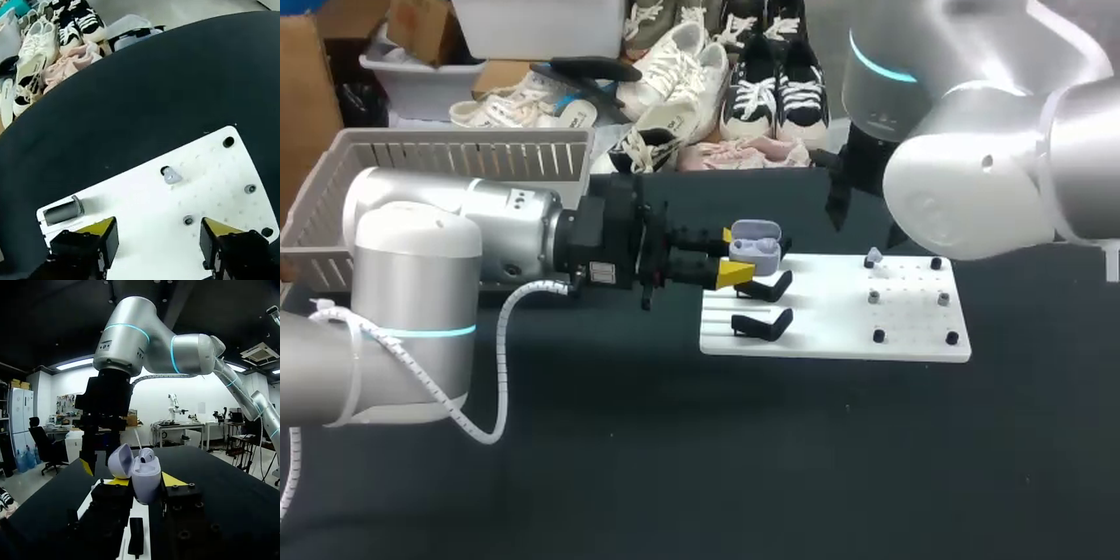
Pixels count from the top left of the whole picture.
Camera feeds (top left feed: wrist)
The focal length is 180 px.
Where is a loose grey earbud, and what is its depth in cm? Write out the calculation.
Location: (172, 174)
Opposite edges: (162, 167), (177, 183)
Apparent size = √((177 - 162)² + (183 - 167)²) = 22 px
True size ≈ 2.1 cm
Distance = focal length × true size / apparent size = 180 × 2.1 / 22 = 17.2 cm
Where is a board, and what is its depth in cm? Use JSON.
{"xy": [139, 236], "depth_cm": 19.2}
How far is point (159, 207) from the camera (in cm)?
19.7
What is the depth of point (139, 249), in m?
0.188
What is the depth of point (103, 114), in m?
0.238
